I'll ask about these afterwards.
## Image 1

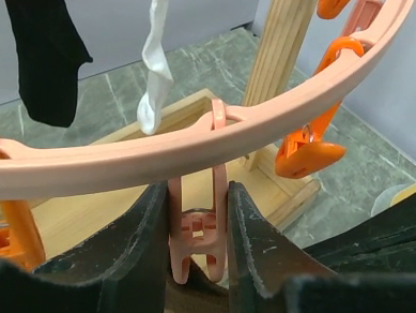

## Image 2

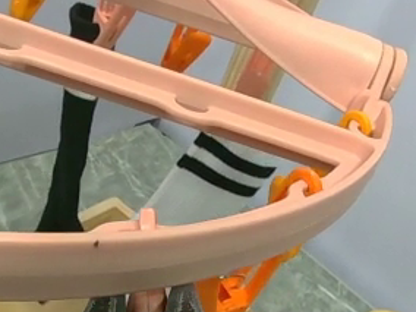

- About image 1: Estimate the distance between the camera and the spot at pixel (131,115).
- 0.66 m
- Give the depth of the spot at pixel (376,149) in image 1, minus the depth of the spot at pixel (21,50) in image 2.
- 0.52 m
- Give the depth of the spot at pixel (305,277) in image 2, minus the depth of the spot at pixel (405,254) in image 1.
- 0.68 m
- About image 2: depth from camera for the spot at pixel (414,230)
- 0.79 m
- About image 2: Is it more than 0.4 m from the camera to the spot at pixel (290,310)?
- yes
